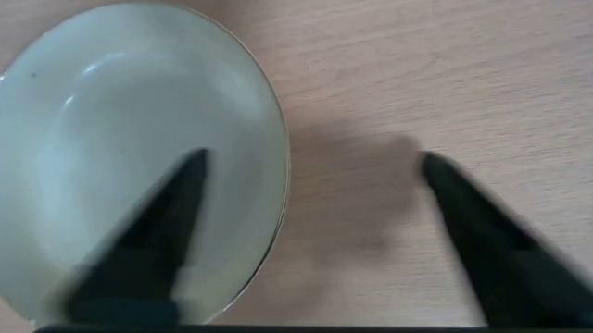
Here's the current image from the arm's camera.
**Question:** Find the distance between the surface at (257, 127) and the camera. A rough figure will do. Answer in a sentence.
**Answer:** Measured from the camera, the surface at (257, 127) is 131 mm away.

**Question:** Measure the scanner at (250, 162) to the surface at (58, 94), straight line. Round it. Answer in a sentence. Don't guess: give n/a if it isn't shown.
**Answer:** n/a

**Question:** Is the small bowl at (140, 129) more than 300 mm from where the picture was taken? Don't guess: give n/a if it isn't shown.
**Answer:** No.

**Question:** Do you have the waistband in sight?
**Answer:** No.

